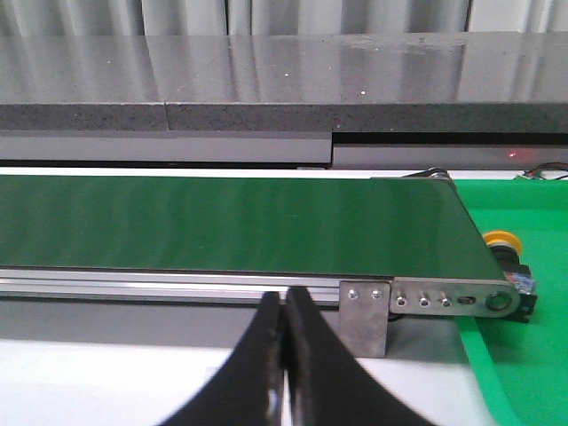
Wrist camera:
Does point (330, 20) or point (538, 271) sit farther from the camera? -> Point (330, 20).
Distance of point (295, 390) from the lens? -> 8cm.
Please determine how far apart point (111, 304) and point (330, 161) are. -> 35cm.
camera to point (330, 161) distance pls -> 61cm.
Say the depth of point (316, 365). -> 8cm.
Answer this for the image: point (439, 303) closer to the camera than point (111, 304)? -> Yep.
